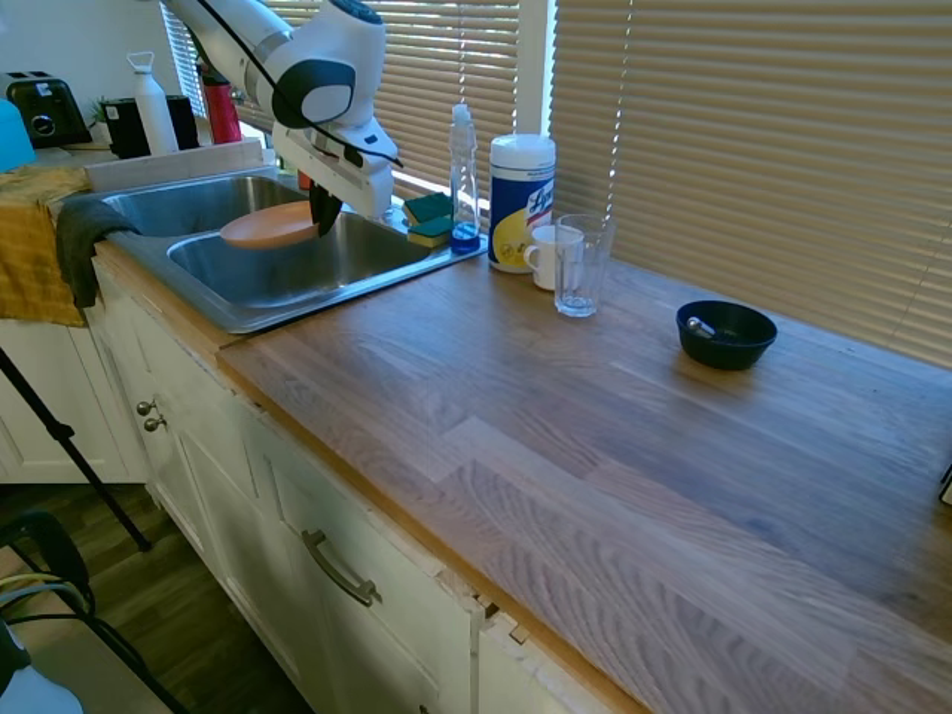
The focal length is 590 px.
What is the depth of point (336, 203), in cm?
87.5
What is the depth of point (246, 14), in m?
0.647
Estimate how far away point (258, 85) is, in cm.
64.4
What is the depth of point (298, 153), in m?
0.838
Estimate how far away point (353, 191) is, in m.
0.818
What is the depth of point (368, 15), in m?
0.666
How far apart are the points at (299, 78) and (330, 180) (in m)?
0.208
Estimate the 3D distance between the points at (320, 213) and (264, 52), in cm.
28.2
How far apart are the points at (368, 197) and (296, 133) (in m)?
0.141
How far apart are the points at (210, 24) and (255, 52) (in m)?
0.061
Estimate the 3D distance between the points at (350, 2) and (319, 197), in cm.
28.0
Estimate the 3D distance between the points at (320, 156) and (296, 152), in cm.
4.4
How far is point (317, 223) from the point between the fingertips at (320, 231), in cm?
2.2
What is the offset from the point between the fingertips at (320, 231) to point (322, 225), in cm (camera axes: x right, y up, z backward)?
0.9, 0.4, 2.5
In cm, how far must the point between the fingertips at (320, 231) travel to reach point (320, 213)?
4.4
